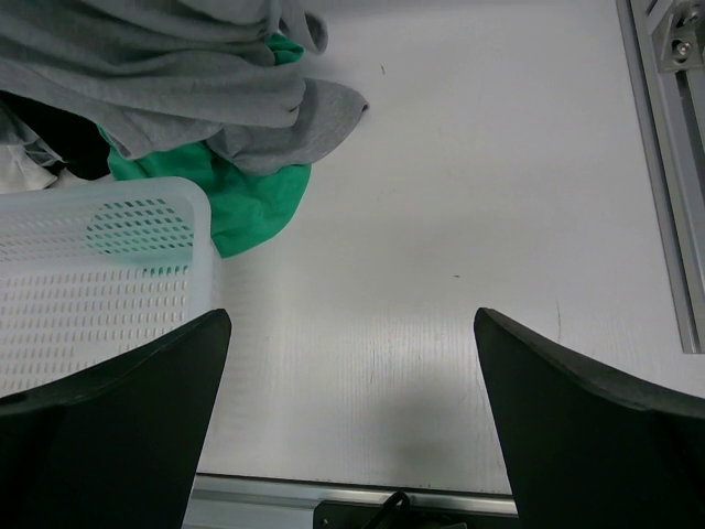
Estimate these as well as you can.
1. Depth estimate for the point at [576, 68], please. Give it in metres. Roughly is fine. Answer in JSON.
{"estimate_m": 0.42}
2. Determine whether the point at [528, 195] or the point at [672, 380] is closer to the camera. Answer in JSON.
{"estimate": "point at [672, 380]"}
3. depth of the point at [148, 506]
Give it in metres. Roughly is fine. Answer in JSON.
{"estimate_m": 0.09}
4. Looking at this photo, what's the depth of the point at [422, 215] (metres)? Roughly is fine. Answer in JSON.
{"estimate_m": 0.41}
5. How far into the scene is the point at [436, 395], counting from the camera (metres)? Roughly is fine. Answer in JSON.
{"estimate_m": 0.37}
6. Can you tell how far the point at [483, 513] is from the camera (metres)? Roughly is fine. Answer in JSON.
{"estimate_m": 0.34}
